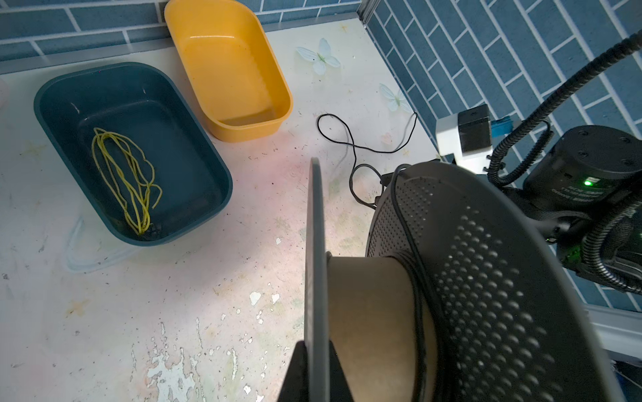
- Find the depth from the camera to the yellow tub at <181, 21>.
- Approx. 15.8 inches
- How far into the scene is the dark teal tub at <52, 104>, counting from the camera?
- Approx. 11.6 inches
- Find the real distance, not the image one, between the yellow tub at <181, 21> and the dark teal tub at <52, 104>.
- Approx. 9.5 inches
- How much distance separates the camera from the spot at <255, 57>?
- Approx. 18.8 inches
